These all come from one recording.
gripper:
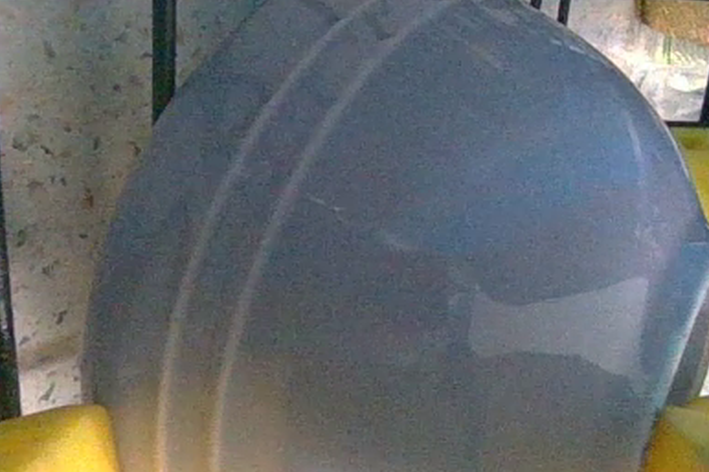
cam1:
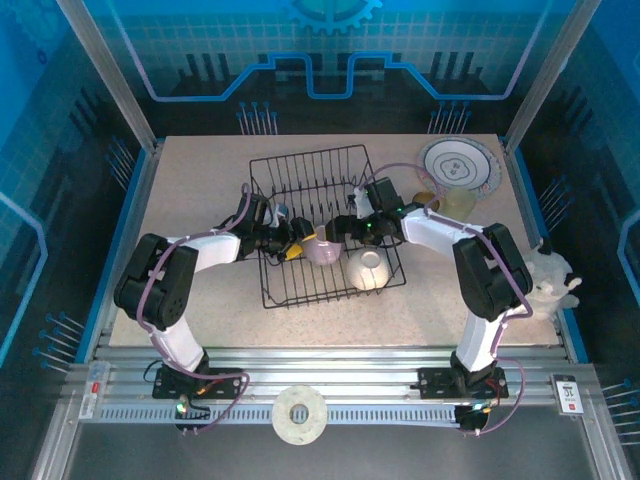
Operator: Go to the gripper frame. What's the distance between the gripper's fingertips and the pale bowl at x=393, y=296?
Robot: about 26 millimetres
